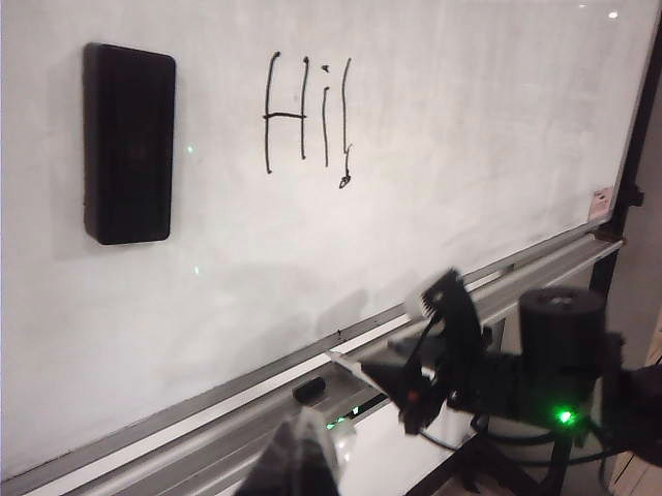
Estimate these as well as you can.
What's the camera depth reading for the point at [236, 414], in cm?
46.1 cm.

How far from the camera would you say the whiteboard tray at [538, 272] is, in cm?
81.2 cm.

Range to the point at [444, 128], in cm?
55.7 cm.

